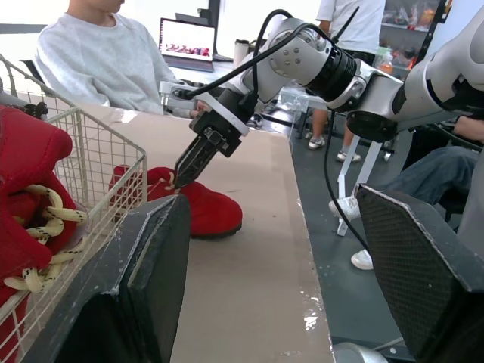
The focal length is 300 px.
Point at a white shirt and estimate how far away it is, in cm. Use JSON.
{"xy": [115, 67], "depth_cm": 96.7}
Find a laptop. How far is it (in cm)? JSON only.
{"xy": [187, 43], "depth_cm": 156.9}
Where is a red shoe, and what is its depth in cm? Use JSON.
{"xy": [215, 213], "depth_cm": 36.3}
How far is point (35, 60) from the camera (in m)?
0.845
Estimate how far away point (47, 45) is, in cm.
84.1
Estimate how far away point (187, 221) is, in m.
0.095
